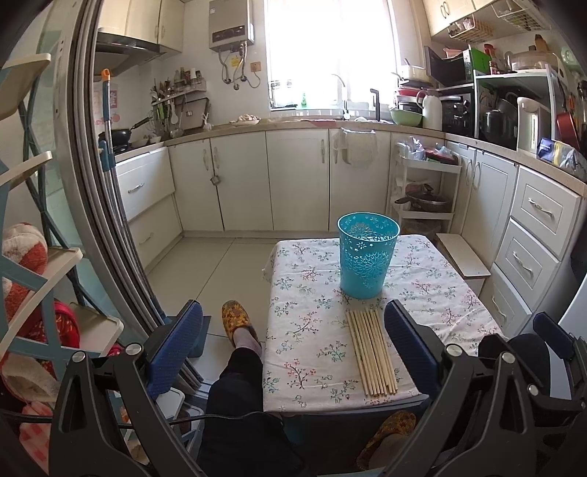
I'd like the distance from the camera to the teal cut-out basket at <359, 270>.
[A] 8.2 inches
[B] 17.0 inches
B

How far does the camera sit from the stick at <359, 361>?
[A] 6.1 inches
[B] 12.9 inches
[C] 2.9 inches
B

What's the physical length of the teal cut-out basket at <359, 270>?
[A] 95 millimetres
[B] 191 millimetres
B

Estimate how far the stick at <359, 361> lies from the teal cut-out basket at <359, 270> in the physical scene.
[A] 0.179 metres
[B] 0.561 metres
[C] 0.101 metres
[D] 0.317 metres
A

